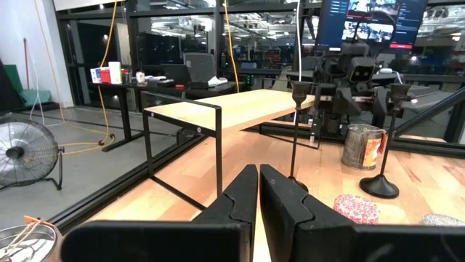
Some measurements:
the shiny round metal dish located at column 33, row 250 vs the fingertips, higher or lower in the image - lower
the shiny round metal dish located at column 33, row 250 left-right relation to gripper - left
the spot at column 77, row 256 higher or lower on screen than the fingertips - lower
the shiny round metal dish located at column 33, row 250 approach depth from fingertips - 125 mm
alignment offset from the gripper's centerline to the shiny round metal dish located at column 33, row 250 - left 260 mm / down 179 mm
